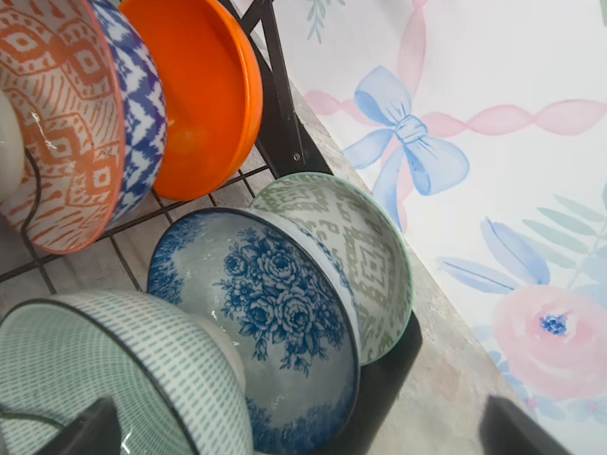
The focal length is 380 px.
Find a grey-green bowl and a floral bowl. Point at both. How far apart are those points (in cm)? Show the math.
Grey-green bowl: at (359, 249), depth: about 24.6 cm
Floral bowl: at (275, 309), depth: about 23.3 cm
Offset in the image plane: about 6.2 cm
Depth offset = 24.6 - 23.3 = 1.3 cm
Distance = sqrt(offset in the image plane^2 + depth offset^2) = sqrt(6.2^2 + 1.3^2) = 6.3 cm
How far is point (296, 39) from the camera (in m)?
0.42
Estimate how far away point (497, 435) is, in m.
0.09
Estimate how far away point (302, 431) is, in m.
0.19
